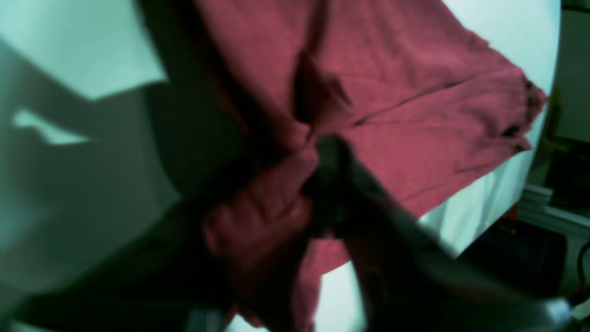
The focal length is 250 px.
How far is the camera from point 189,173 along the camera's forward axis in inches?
4.26
